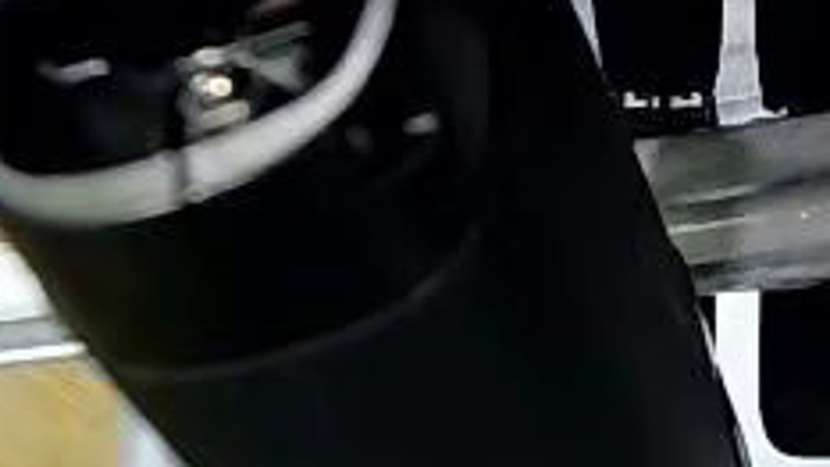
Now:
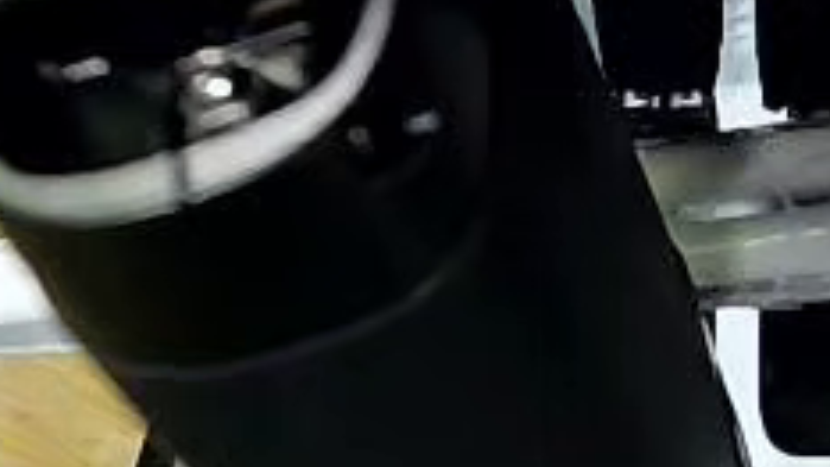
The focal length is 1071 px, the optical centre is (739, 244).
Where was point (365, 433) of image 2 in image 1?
on the gripper
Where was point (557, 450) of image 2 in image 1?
on the gripper
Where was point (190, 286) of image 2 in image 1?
on the gripper
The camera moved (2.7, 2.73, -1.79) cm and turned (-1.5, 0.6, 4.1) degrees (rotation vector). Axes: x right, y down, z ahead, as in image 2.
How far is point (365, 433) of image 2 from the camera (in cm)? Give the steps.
Same point in image 1: it moves with the camera, so can't triangulate
Depth by eye ≈ 6.3 cm
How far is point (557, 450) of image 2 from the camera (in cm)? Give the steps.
Same point in image 1: it moves with the camera, so can't triangulate
Depth by eye ≈ 6.8 cm
